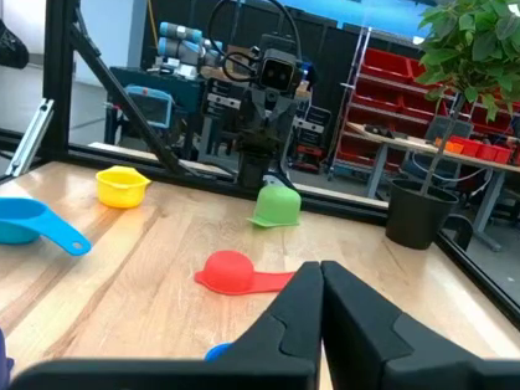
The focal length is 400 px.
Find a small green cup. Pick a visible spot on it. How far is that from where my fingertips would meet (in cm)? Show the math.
Where the fingertips would meet: pixel (317, 278), depth ≈ 10.9 cm
Small green cup: pixel (278, 206), depth ≈ 64.9 cm
Ahead = object depth - fingertip depth = 64.9 - 10.9 = 54.0 cm
Right of the fingertips ≈ -1.1 cm
Down from the fingertips ≈ -2.3 cm
Total distance = √(ahead² + right² + down²) = √(54.0² + (-1.1)² + (-2.3)²) = 54.1 cm
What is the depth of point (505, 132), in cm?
359.4
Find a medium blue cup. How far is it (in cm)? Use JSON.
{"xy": [16, 219], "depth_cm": 44.4}
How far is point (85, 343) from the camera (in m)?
0.33
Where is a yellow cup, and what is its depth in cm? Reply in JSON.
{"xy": [123, 183], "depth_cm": 61.2}
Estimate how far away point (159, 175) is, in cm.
73.5
